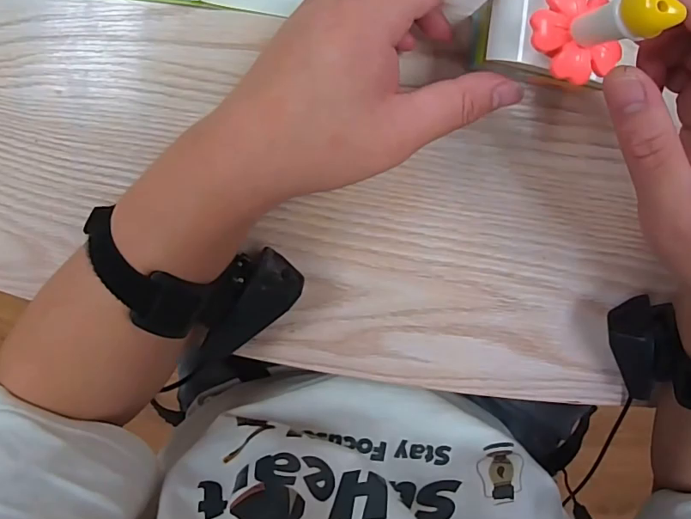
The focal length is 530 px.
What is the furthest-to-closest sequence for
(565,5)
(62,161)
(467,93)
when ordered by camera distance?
(62,161), (467,93), (565,5)

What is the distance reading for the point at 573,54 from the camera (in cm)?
18.3

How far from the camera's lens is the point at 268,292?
0.869 ft

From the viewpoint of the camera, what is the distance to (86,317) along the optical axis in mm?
253

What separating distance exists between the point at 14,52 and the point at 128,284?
0.191 metres

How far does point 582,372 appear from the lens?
0.323 meters

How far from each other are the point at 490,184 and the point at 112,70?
0.233 m

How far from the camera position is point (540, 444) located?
457mm

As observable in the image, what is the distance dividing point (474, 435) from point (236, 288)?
0.636 feet

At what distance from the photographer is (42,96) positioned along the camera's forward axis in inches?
11.26

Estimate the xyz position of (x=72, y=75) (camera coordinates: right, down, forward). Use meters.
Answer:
(-0.168, -0.112, 0.282)

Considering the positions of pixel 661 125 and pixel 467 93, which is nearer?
pixel 661 125

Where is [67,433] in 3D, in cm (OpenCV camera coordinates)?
(-14.4, 9.8, 24.5)

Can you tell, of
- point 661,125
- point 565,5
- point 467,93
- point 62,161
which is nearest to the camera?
point 661,125

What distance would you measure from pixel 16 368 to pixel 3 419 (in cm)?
3.4

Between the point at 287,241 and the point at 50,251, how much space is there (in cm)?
16.2

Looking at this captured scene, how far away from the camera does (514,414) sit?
0.454 m

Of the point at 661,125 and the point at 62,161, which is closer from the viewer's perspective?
the point at 661,125

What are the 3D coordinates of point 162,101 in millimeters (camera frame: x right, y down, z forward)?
(-106, -92, 286)

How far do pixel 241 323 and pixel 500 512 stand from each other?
187 millimetres

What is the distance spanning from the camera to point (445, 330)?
317 mm

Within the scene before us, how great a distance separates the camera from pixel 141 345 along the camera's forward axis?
10.49 inches

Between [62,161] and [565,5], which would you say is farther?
[62,161]
